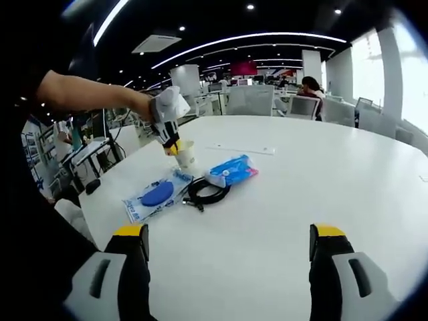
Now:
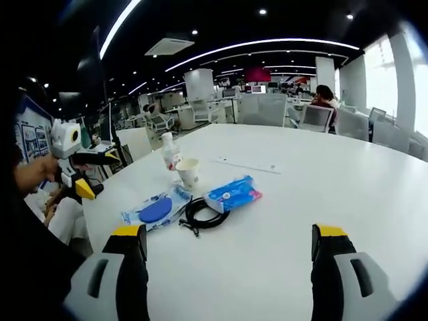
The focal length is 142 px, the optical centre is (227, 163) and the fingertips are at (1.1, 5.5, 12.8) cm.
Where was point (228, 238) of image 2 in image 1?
[229, 212]
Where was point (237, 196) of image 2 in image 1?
[235, 173]
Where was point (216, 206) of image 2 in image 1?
[218, 181]
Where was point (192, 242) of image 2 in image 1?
[198, 218]
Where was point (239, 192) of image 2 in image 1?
[236, 170]
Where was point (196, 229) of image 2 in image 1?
[200, 205]
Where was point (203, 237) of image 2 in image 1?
[206, 212]
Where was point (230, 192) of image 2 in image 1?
[229, 170]
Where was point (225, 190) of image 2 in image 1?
[224, 167]
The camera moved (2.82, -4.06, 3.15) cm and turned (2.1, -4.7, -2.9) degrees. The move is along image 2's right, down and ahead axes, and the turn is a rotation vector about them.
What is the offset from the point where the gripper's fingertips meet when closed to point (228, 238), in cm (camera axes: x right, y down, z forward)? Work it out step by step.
Match in image 1: (229, 212)
Lens distortion: too large to triangulate
Estimated depth ≈ 27.6 cm
Right of the camera ≈ 0.3 cm
Down from the camera ≈ 16.2 cm
From the fingertips = (right, down, depth) - fingertips = (0.3, 16.2, 27.6) - (1.1, 5.5, 12.8) = (-0.8, 10.7, 14.8) cm
If I closed now, would that point be between the fingertips? no
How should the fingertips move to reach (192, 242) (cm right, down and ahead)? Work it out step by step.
Match in image 1: (198, 218)
Lens distortion: too large to triangulate
Estimated depth ≈ 27.1 cm
Right of the camera ≈ -7.5 cm
Down from the camera ≈ 17.4 cm
From the fingertips = (right, down, depth) - fingertips = (-7.5, 17.4, 27.1) - (1.1, 5.5, 12.8) = (-8.6, 11.9, 14.3) cm
If I closed now, would that point be between the fingertips? no
